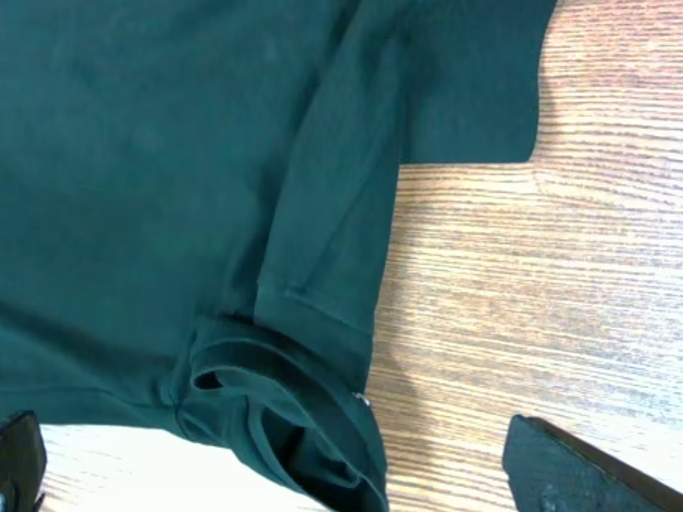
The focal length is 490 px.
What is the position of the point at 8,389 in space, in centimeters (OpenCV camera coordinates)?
(-24.2, 9.8, 32.4)

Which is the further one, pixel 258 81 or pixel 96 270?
pixel 96 270

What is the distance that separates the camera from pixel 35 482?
85 millimetres

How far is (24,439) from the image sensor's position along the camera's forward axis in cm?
8.1

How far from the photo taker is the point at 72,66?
27.4 cm

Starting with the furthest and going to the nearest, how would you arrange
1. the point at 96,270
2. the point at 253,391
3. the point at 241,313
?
the point at 96,270, the point at 241,313, the point at 253,391

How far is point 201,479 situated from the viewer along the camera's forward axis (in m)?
0.292

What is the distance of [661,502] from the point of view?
0.066 m

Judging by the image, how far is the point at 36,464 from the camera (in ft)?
0.281

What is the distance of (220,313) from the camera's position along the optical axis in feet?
0.888

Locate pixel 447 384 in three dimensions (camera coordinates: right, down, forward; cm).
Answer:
(5.1, 6.3, 24.6)

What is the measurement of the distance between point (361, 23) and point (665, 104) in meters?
0.128

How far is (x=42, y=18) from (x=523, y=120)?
0.278 metres

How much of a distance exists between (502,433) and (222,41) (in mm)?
242

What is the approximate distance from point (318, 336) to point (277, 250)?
45mm

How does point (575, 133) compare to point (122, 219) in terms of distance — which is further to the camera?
point (122, 219)

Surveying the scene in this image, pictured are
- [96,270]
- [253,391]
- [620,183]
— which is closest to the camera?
[620,183]

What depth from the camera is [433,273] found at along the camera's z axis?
24.0 centimetres

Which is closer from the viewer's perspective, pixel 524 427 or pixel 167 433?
pixel 524 427

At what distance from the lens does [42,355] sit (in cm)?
30.8

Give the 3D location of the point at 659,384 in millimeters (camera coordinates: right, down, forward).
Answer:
(135, 55, 223)

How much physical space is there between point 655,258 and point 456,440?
12.1 centimetres
